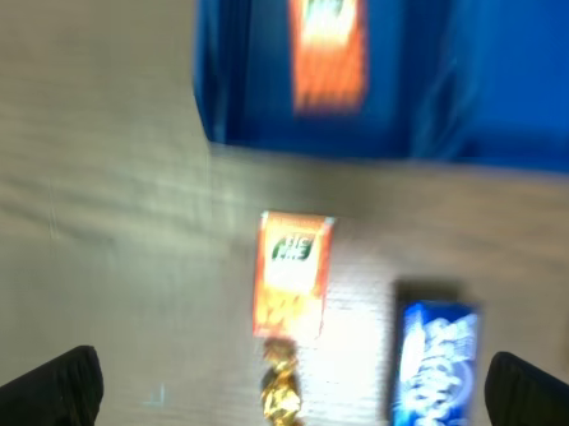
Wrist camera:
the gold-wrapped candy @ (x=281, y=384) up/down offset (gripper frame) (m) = 0.114 down
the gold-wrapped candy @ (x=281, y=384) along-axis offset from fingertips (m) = 0.101
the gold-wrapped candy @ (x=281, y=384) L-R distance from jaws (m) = 0.009 to the left
